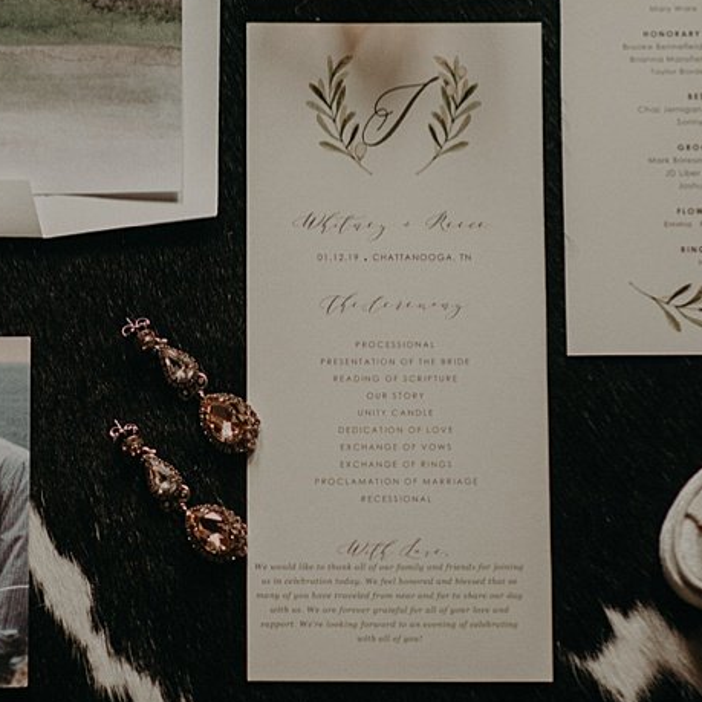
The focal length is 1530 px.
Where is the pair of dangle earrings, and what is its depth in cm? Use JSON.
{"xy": [217, 427], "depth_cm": 51.7}
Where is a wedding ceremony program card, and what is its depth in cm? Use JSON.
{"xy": [396, 354], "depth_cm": 52.7}
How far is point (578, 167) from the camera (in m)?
0.532
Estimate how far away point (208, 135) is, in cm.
52.9
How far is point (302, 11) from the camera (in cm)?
53.4
